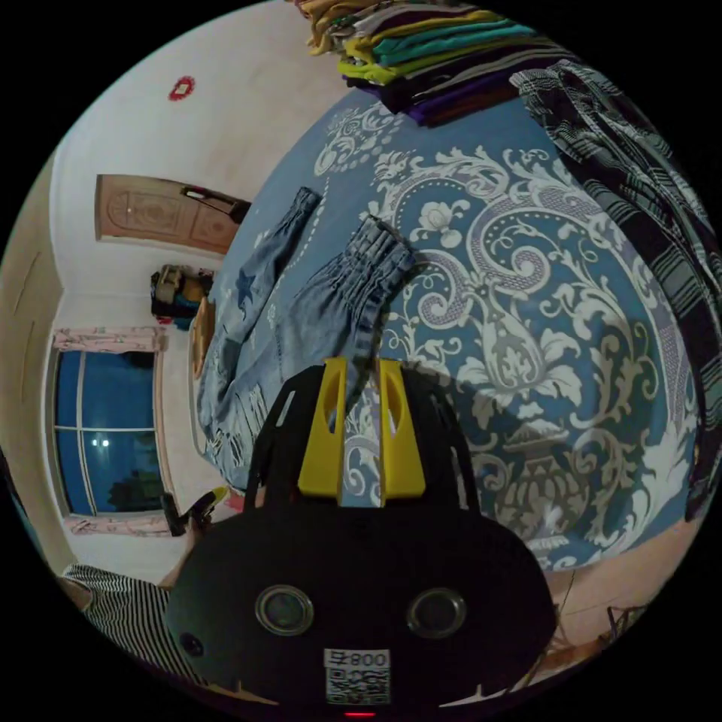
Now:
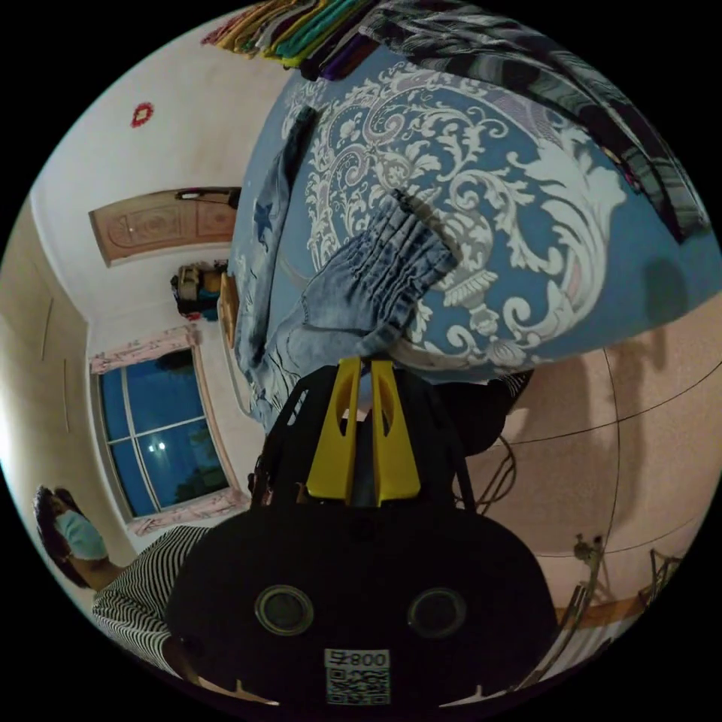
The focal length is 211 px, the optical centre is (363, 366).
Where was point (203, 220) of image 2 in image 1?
[200, 224]
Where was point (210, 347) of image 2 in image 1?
[174, 356]
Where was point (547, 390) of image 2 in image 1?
hidden
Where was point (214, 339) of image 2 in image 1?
[180, 350]
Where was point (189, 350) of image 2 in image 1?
[152, 354]
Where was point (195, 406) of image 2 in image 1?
[146, 413]
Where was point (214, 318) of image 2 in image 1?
[185, 329]
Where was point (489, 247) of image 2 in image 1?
[574, 521]
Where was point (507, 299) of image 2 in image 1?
[561, 558]
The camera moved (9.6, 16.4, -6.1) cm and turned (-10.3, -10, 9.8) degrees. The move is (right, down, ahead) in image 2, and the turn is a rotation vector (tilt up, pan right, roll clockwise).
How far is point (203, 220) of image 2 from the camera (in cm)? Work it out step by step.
Match in image 1: (200, 224)
Lens distortion: too large to triangulate
Depth by eye ~ 197.3 cm
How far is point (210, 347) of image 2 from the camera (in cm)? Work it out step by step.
Match in image 1: (174, 356)
Lens distortion: too large to triangulate
Depth by eye ~ 317.0 cm
